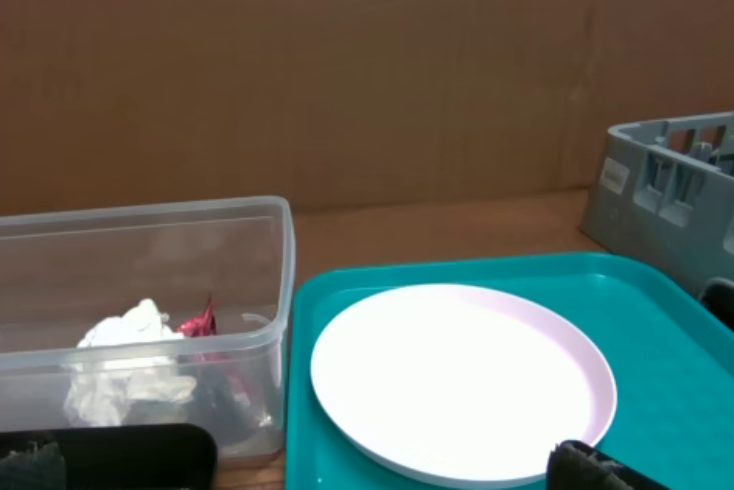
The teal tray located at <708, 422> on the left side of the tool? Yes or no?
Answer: No
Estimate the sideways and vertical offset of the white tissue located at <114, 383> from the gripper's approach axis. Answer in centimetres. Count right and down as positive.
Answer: (-9.6, 8.5)
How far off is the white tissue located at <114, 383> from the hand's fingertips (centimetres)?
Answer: 18.5
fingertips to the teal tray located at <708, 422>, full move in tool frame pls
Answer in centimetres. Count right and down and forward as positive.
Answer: (23.8, 13.3, 15.9)
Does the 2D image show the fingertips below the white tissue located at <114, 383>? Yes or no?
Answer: Yes
